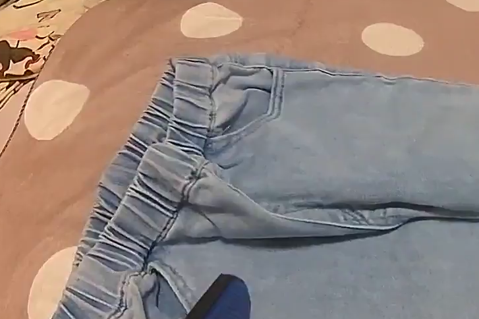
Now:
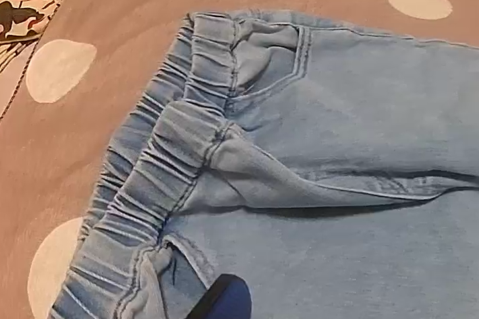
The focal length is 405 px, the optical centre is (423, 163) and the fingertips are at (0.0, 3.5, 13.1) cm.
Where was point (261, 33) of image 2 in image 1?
[238, 77]
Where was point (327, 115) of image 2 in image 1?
[296, 152]
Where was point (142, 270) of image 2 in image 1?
[129, 292]
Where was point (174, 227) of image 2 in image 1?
[158, 255]
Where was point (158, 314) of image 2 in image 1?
out of view
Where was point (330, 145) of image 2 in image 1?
[299, 180]
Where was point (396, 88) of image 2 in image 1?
[365, 125]
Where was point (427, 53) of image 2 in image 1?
[397, 90]
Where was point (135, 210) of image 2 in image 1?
[123, 239]
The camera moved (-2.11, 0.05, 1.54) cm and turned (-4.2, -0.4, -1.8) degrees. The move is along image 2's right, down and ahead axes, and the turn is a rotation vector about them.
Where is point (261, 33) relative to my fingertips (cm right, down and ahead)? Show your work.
Match in image 1: (238, 77)
Lens distortion: too large to triangulate
Depth by eye ≈ 25.6 cm
Right of the camera ≈ -11.3 cm
Down from the camera ≈ -9.0 cm
Offset = (right, down, depth) − fingertips = (-11.3, -9.0, 25.6) − (0.0, 3.5, 13.1) = (-11.3, -12.5, 12.5) cm
Between the fingers? no
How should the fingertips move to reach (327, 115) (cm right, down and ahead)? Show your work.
Match in image 1: (296, 152)
Lens distortion: too large to triangulate
Depth by eye ≈ 22.8 cm
Right of the camera ≈ -5.6 cm
Down from the camera ≈ -2.8 cm
Offset = (right, down, depth) − fingertips = (-5.6, -2.8, 22.8) − (0.0, 3.5, 13.1) = (-5.6, -6.3, 9.7) cm
Between the fingers? no
